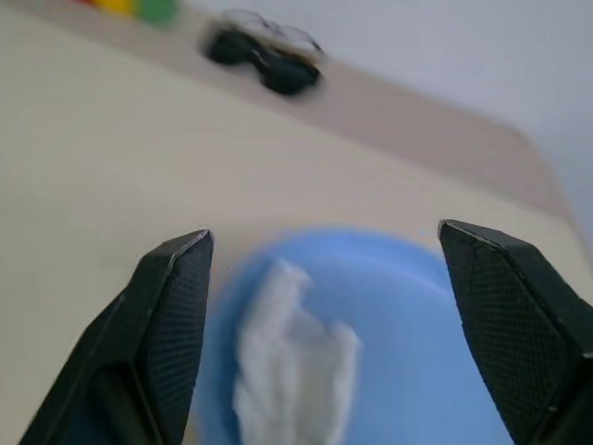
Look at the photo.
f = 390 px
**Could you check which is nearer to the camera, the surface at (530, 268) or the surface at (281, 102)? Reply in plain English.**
The surface at (530, 268) is in front.

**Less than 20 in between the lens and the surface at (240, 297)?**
Yep.

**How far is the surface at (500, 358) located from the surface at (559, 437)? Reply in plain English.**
0.6 in or so.

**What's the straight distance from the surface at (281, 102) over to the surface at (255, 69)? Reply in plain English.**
Straight line: 2.6 in.

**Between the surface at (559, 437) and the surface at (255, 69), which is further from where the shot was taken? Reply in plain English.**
I think the surface at (255, 69).

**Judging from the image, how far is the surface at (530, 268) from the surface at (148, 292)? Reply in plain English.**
2.6 in

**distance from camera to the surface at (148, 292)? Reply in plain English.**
It's 2.6 in away.

